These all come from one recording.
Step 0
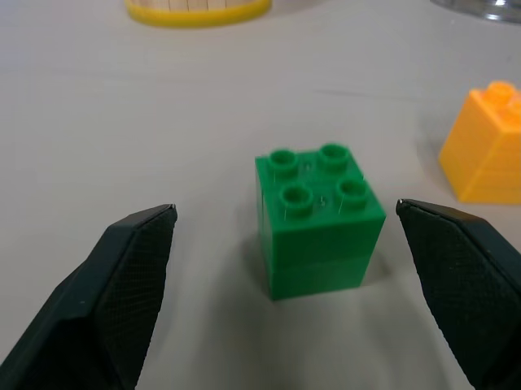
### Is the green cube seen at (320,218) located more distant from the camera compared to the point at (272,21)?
No

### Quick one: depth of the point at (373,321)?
102 mm

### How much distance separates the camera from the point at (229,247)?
124 mm

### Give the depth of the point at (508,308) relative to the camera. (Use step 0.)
58 mm

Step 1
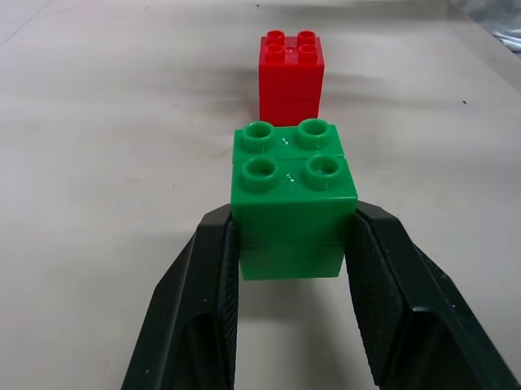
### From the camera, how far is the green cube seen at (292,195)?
81 mm

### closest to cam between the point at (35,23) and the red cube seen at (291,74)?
The red cube seen at (291,74)

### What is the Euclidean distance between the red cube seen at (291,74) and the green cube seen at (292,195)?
96 mm

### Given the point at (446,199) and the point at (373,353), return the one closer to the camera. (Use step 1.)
The point at (373,353)

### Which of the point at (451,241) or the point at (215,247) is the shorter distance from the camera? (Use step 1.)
The point at (215,247)

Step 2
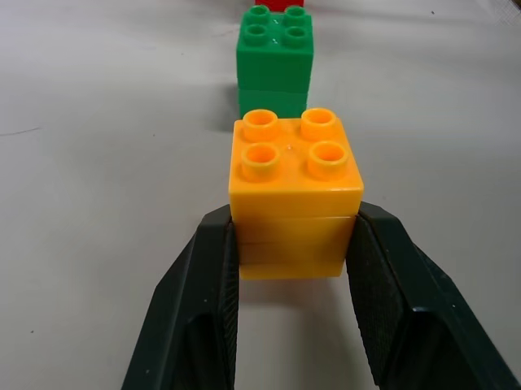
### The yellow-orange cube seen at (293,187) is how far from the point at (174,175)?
74 mm

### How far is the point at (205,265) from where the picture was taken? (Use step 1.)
66 mm

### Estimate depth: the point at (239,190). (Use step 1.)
84 mm

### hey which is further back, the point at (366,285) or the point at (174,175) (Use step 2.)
The point at (174,175)

